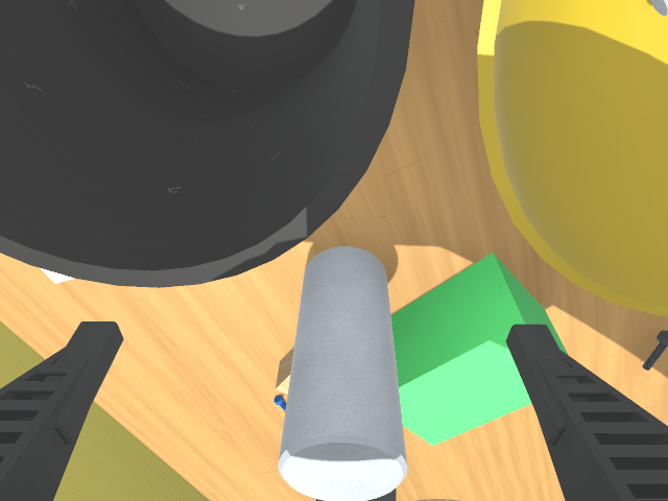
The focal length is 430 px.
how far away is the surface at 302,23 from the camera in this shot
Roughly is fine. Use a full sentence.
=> Relative to the camera, the surface at 302,23 sits at a depth of 11 cm.
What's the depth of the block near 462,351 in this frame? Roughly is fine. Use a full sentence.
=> The estimated depth of the block near 462,351 from the camera is 14 cm.
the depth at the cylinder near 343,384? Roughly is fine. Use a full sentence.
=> The estimated depth of the cylinder near 343,384 from the camera is 11 cm.
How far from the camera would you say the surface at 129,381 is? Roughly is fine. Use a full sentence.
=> Relative to the camera, the surface at 129,381 sits at a depth of 21 cm.
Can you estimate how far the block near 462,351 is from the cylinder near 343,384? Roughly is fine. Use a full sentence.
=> Going straight from the cylinder near 343,384 to the block near 462,351 covers 5 cm.
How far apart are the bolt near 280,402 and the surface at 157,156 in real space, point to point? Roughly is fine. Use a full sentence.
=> Going straight from the bolt near 280,402 to the surface at 157,156 covers 16 cm.
